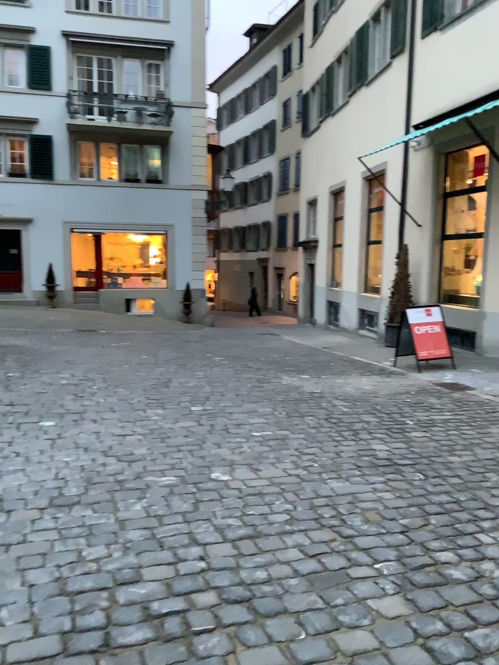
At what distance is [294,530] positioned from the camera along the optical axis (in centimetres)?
279

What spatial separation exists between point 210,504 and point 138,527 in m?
0.47

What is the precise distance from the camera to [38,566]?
2.33 meters

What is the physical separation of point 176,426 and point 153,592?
241 cm

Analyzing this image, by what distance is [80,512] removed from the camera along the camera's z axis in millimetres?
2881

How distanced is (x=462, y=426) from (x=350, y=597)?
3.03 m

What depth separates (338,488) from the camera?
3373 mm

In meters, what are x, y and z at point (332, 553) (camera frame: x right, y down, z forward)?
(0.39, 1.06, 2.56)

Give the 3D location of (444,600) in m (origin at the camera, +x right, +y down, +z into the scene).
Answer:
(0.79, 1.11, 2.24)

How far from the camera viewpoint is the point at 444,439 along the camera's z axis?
448 cm

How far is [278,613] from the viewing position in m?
2.10

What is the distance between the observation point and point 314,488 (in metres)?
3.37

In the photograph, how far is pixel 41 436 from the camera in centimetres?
409

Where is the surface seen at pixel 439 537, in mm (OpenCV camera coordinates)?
(955, 1064, 2766)

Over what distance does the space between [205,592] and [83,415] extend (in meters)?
2.81

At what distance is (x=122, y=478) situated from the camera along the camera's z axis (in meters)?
3.38
